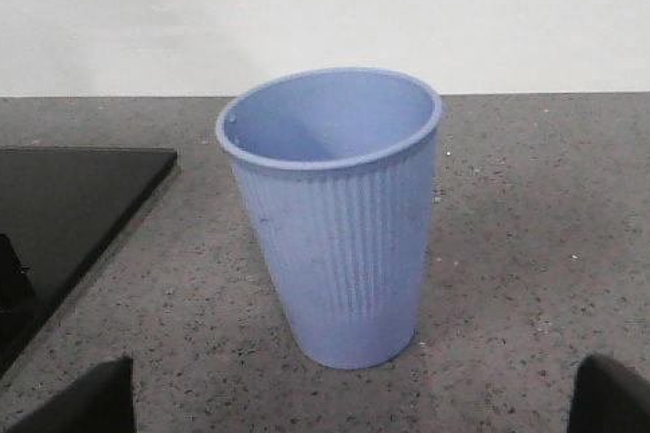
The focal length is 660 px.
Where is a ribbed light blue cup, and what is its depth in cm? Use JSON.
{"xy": [336, 215], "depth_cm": 21.5}
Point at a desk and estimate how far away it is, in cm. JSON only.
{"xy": [571, 256], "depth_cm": 32.8}
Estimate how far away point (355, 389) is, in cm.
26.7
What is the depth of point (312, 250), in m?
0.23
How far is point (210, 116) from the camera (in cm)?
49.8
